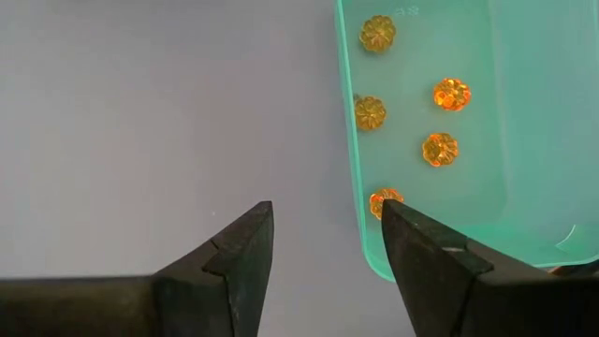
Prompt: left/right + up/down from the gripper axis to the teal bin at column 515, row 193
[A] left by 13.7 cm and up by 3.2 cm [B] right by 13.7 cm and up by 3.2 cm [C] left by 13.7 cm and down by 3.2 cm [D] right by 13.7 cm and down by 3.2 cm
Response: [D]

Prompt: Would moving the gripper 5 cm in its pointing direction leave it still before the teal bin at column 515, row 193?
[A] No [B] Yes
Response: [B]

